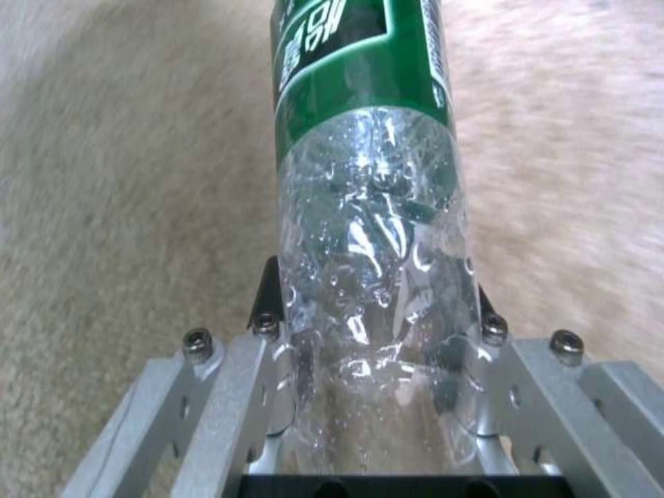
camera depth of the spot at [339, 138]: 4 inches
the spot at [346, 68] depth estimate: 4 inches
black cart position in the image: not in the image
